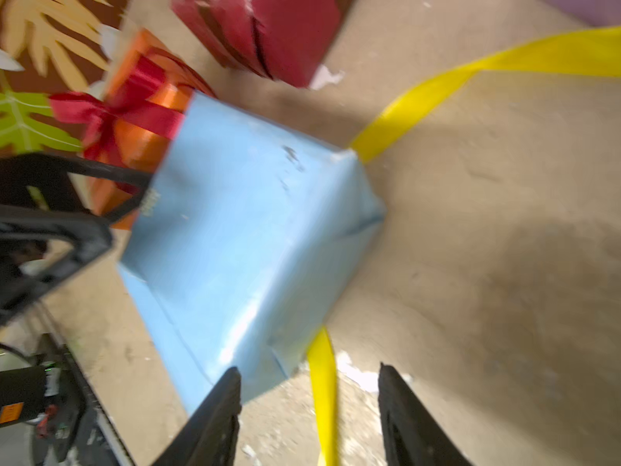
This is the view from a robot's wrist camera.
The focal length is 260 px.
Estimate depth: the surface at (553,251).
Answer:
~12.6 cm
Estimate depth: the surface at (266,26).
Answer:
~17.7 cm
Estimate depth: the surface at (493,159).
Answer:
~14.6 cm
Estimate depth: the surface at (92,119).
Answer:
~22.9 cm
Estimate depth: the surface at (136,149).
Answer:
~20.1 cm
